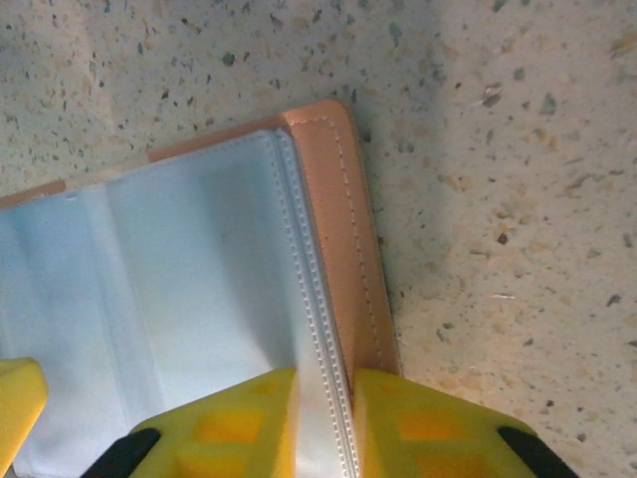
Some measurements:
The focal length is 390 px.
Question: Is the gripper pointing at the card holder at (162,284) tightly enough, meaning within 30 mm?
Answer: No

